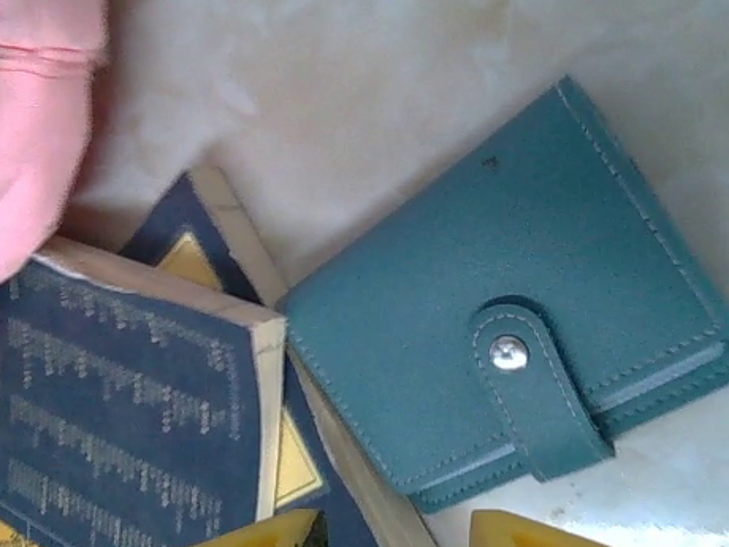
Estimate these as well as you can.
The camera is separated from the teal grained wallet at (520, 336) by 5.9 in.
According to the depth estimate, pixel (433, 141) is 6.8 in from the camera.
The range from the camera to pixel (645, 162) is 5.8 in.
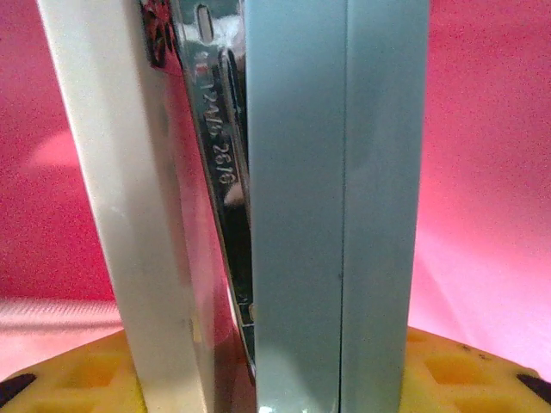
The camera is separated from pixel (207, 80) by 2.3 in.
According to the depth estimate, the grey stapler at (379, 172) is 2.1 in from the camera.
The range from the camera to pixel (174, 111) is 2.4 in.
